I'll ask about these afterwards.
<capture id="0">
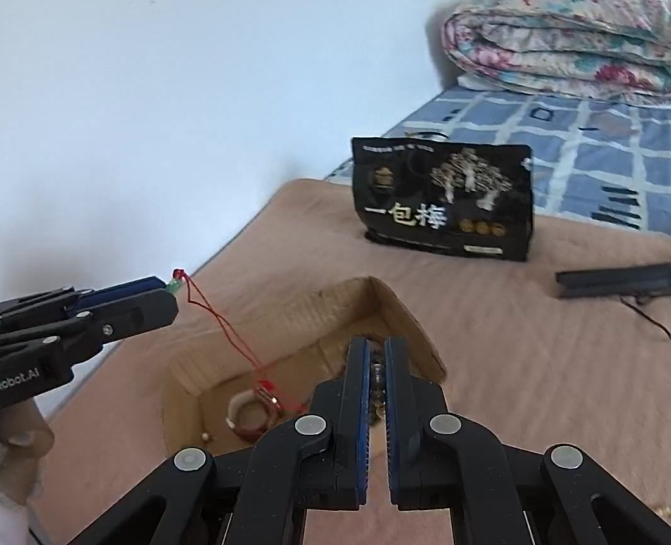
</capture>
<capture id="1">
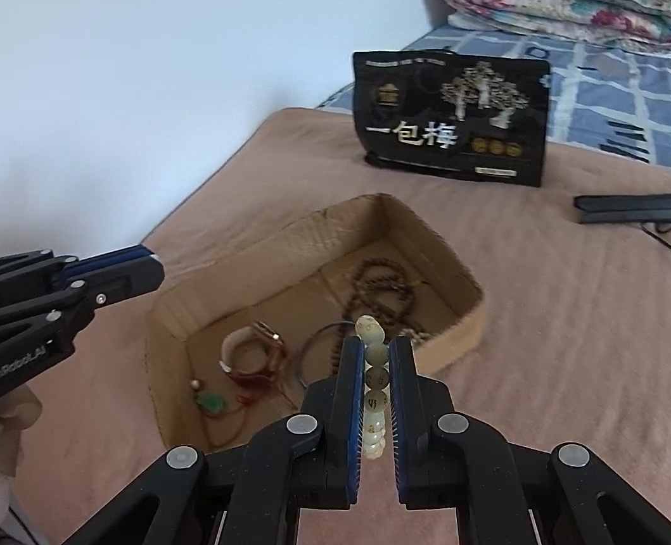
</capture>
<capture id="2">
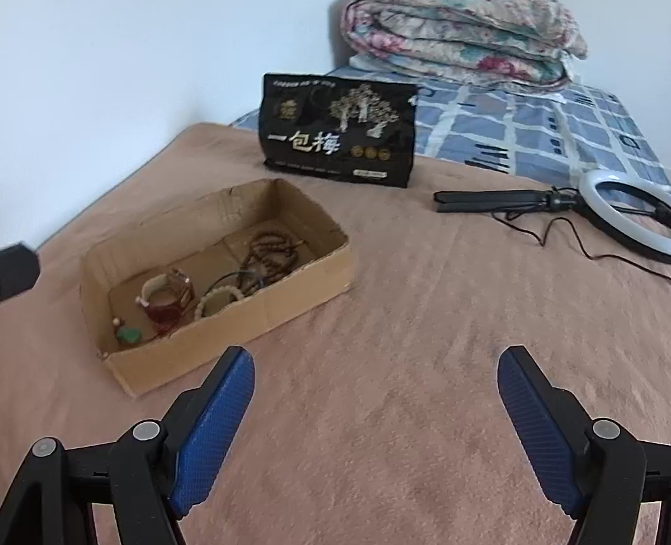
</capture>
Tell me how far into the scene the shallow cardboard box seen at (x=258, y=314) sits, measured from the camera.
That's 34.0 cm.
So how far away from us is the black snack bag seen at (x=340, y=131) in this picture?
It's about 53.5 cm away.
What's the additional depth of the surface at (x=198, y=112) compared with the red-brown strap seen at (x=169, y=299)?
Close to 34.1 cm.
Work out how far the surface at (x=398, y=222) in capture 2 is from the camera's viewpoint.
49.1 cm or so.
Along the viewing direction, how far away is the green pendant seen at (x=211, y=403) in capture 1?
31.9 cm, roughly.
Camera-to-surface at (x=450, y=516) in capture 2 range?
I'd say 23.1 cm.
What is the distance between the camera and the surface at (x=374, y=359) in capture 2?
34.1 cm from the camera.
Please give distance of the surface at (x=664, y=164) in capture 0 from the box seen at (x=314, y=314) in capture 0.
I get 69.1 cm.
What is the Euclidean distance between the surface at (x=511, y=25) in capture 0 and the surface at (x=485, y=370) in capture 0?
Looks like 92.1 cm.
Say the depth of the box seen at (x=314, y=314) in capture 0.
Roughly 43.1 cm from the viewpoint.
